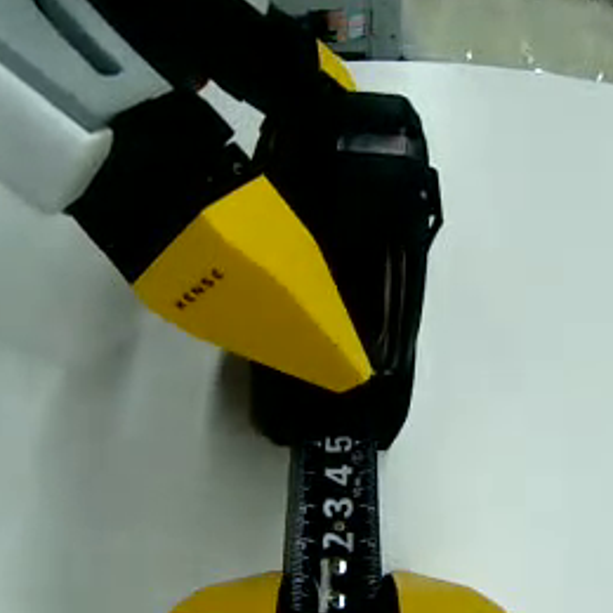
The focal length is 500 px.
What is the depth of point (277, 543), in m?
0.13
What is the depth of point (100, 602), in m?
0.12
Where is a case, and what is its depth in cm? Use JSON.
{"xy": [371, 206], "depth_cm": 10.9}
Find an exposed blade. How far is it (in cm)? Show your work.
Position in the image: (338, 515)
Edge pixels: (286, 531), (378, 531)
Size in pixels = 378 - 286 = 92 px
Actual size: about 2.3 cm
Depth = focal length * actual size / size in pixels = 500 * 2.3 / 92 = 12.5 cm
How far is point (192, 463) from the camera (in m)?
0.15
